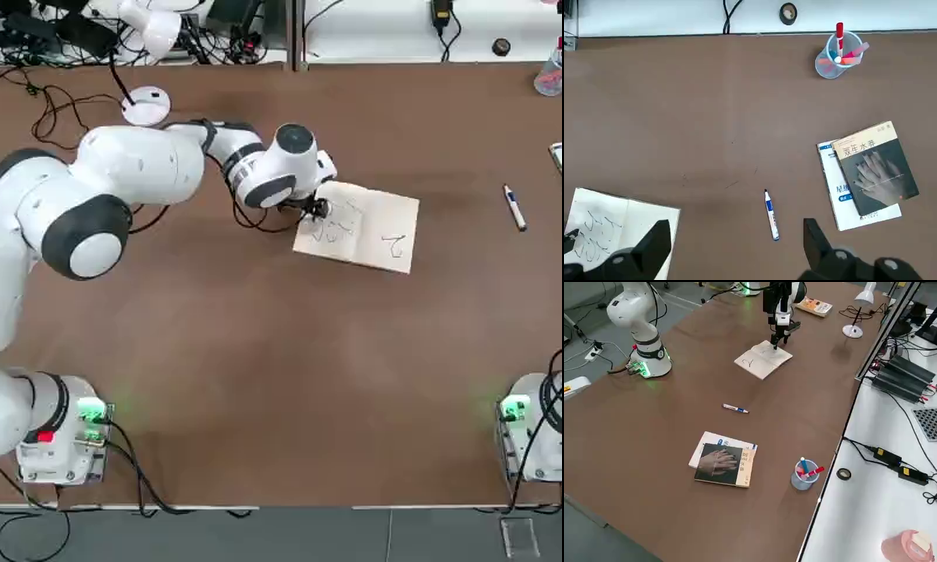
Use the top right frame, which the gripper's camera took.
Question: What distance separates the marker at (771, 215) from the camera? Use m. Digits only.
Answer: 0.596

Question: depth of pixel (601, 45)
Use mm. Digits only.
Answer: 631

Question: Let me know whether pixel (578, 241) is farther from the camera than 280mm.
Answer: Yes.

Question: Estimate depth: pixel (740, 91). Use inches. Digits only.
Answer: 24.6

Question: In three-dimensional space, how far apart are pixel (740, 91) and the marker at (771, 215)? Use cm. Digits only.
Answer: 34.3

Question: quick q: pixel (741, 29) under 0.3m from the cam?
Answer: No.

